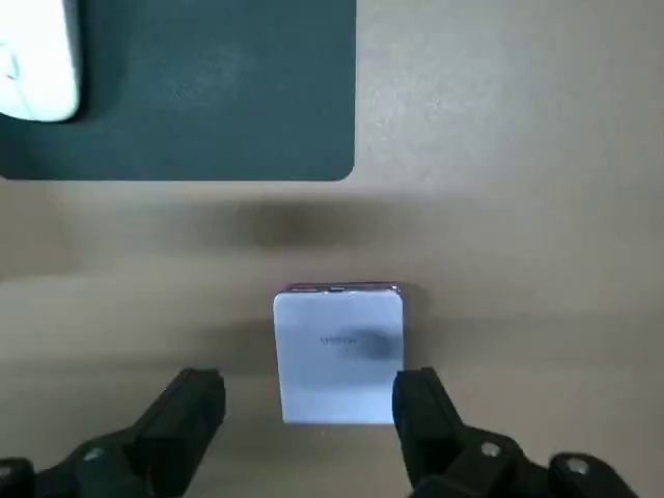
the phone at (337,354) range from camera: 232 mm
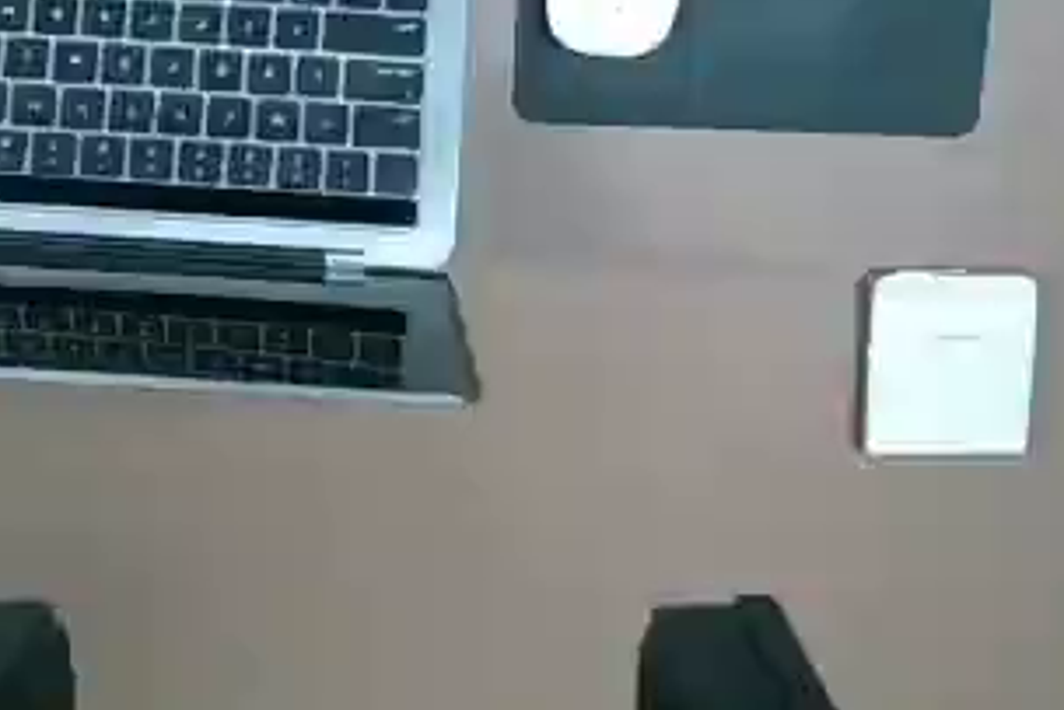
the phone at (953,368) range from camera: 608 mm
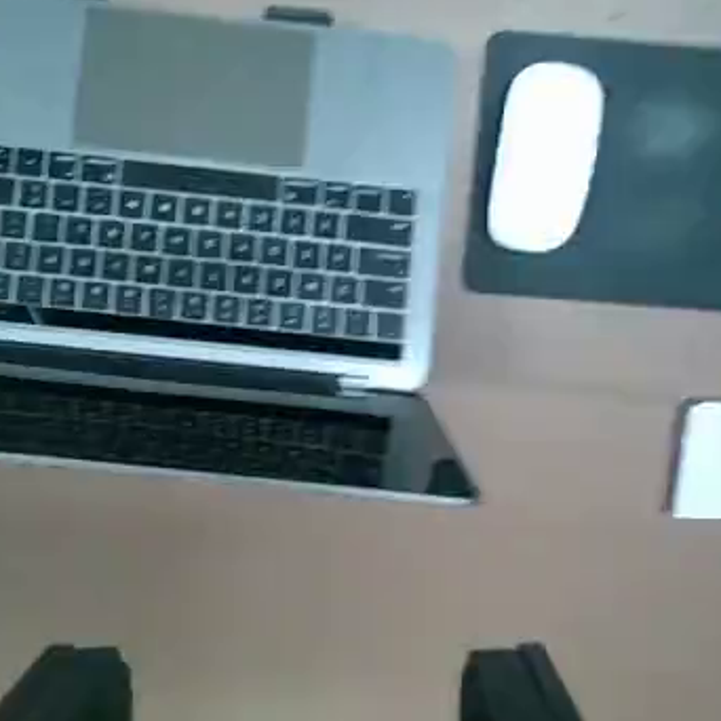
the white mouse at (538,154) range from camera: 498 mm
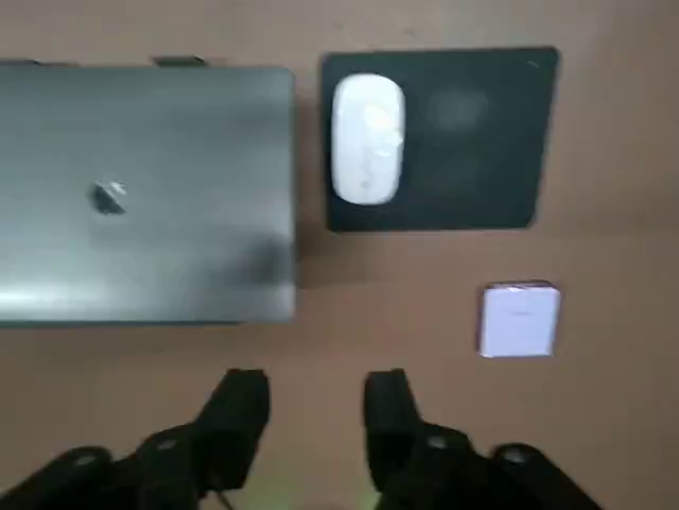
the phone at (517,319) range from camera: 434 mm
